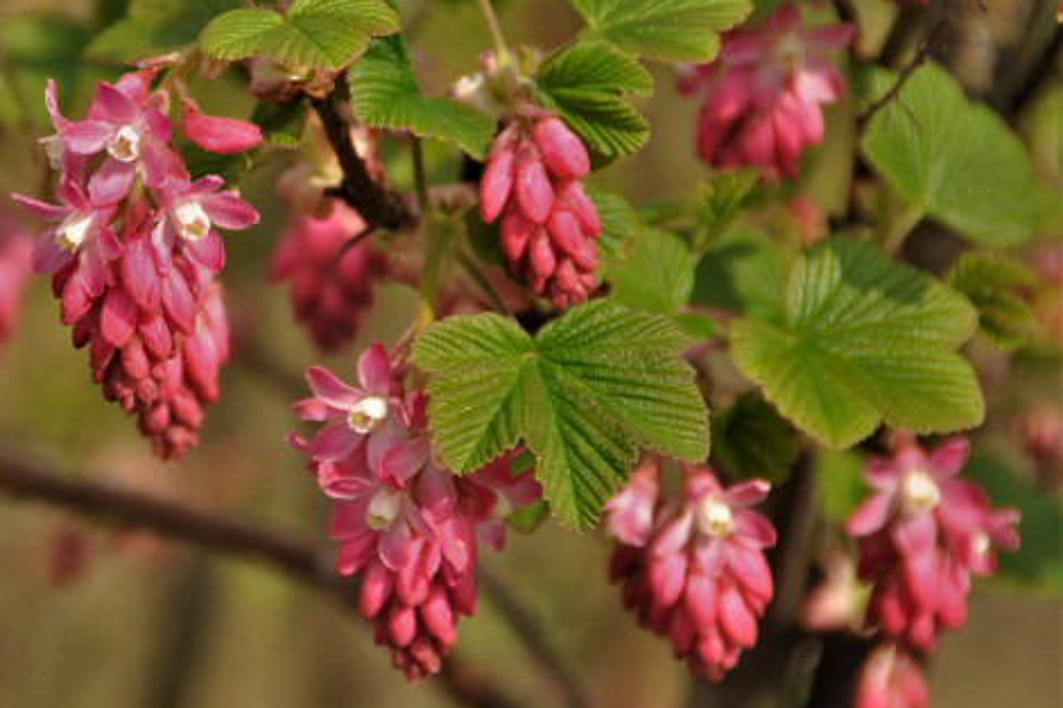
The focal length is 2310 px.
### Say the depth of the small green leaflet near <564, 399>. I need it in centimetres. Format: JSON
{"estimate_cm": 29.2}

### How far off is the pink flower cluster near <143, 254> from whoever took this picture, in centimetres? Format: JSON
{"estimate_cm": 28.2}

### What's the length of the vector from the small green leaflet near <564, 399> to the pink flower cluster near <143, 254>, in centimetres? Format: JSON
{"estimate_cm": 5.6}

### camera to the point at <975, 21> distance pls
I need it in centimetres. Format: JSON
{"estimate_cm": 40.3}

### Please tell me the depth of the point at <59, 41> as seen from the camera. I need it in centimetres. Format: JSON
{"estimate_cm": 41.5}

